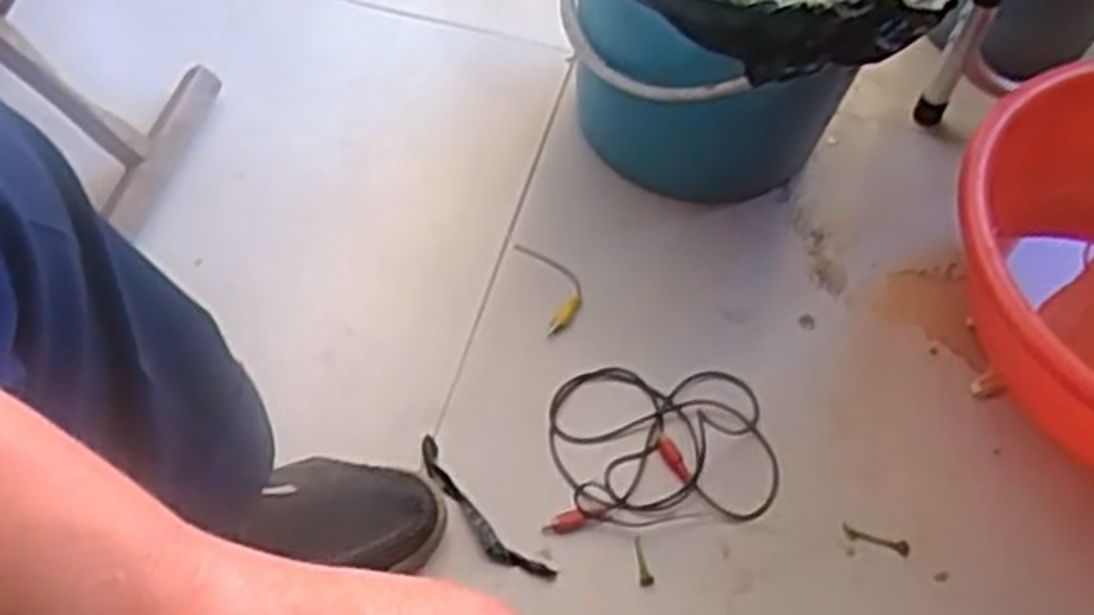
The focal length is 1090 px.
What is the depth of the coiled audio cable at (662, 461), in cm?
79.8
